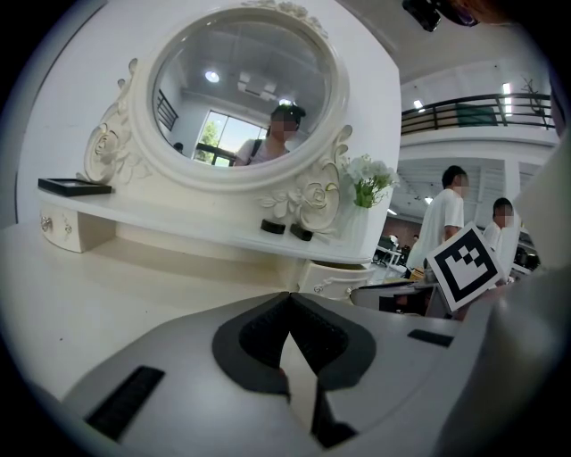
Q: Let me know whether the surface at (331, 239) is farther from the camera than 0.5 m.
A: Nope
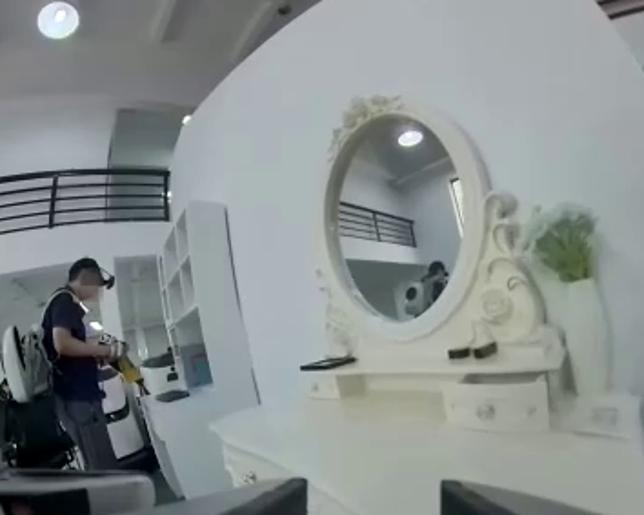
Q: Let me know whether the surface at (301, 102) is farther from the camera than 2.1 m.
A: Nope
